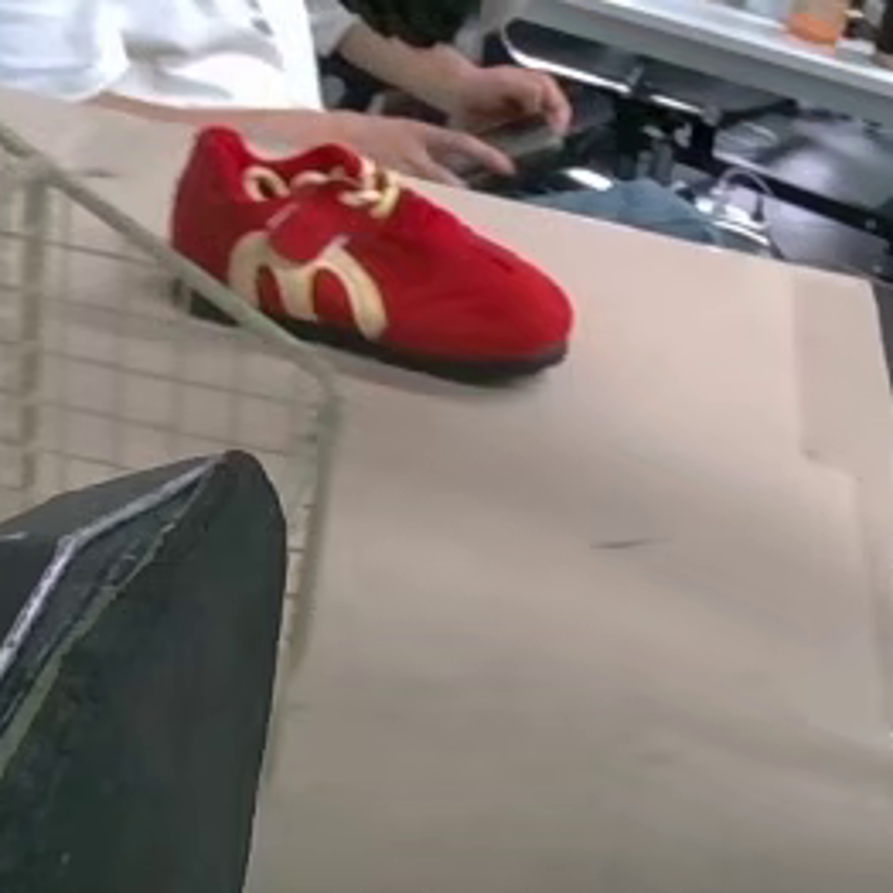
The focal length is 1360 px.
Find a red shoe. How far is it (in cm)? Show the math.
Location: (322, 240)
Edge pixels: (187, 165), (539, 366)
Span in pixels = sqrt((539 - 187)^2 + (366 - 165)^2) = 405 px
Actual span ≈ 16.0 cm
Depth = focal length * actual span / span in pixels = 1360 * 16.0 / 405 = 53.7 cm
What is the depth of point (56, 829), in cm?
6.1
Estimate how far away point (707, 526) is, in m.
0.466
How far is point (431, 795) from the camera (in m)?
0.329
